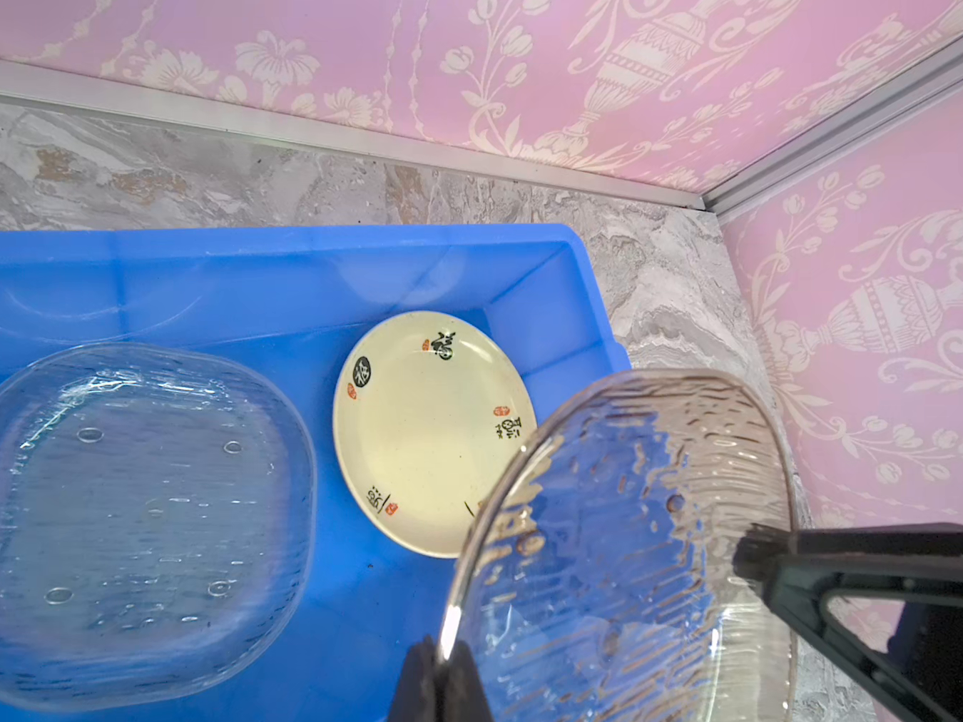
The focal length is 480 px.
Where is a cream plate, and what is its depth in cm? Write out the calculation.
Location: (435, 421)
Endpoints: (367, 514), (479, 331)
Size in pixels = √((479 − 367)² + (514 − 331)²) = 215 px
Physical size ≈ 14.5 cm
Distance = focal length × physical size / size in pixels = 480 × 14.5 / 215 = 32.4 cm
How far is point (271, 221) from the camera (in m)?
0.311
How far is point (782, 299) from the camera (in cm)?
62.8
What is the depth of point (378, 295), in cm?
28.3
